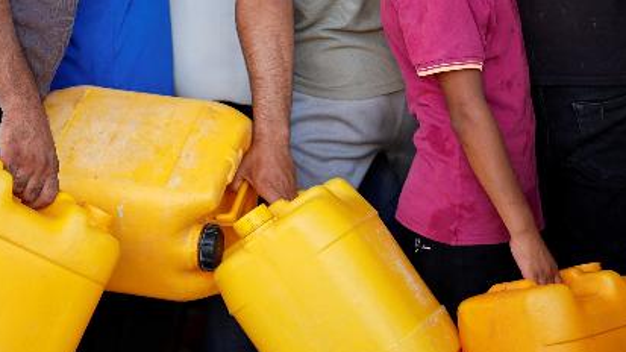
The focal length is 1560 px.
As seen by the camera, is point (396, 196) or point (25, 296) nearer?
point (25, 296)

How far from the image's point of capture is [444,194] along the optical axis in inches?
123

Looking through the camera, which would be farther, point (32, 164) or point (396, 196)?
point (396, 196)

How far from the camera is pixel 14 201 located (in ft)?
9.42

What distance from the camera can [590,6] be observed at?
10.5 ft

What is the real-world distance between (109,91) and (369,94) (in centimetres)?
54

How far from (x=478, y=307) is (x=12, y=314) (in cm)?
87

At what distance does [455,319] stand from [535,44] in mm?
594

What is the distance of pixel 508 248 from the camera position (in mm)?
3208

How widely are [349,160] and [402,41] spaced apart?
14.6 inches

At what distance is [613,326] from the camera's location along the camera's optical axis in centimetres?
296

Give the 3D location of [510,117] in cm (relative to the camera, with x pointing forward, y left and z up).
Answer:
(314, -40, 12)

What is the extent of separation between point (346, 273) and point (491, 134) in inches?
15.3

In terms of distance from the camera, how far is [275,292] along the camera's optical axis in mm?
2962

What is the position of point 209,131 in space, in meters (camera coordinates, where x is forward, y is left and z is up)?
(3.12, 0.21, 0.09)

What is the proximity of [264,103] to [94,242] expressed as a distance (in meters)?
0.52

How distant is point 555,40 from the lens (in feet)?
10.6

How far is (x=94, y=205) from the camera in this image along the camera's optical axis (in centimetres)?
307

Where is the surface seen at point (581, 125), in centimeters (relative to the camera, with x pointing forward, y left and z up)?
(324, -56, 11)

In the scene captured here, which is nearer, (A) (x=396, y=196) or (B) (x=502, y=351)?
(B) (x=502, y=351)

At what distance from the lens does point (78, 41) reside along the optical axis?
11.1ft
